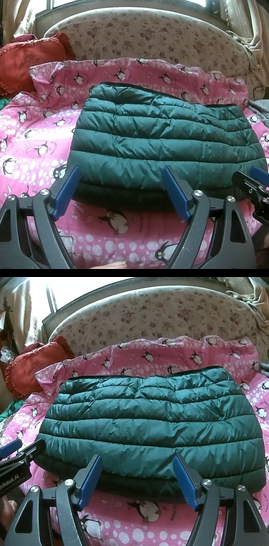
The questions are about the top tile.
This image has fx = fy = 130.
Question: As seen in the photo, which lies farther from the camera: the pink penguin-print quilt at (19, 144) or the floral headboard at (143, 39)? Reply in plain English.
Answer: The floral headboard.

Question: Which has the larger distance to the camera, the dark green quilted puffer jacket at (164, 141) or the point at (136, 188)? Reply in plain English.
Answer: The farther one is the dark green quilted puffer jacket at (164, 141).

Question: Find the distance between the floral headboard at (143, 39) and the pink penguin-print quilt at (19, 144). Reply in plain English.
Answer: ~63.3 cm

Question: Calculate the distance from the dark green quilted puffer jacket at (164, 141) to the point at (135, 32). Reply in plain English.
Answer: Somewhere around 54.1 cm.

Question: Which of the two, the point at (25, 120) or the point at (205, 64), is further from the camera? Reply in plain English.
Answer: That's the point at (205, 64).

Question: Can you tell me which is farther away, the point at (224, 176) or the point at (135, 32)? Reply in plain English.
Answer: The point at (135, 32), by depth.

Question: Measure how far the point at (136, 188) and the point at (25, 120) are from each other. Reply in plain English.
Answer: Approximately 45.7 cm.

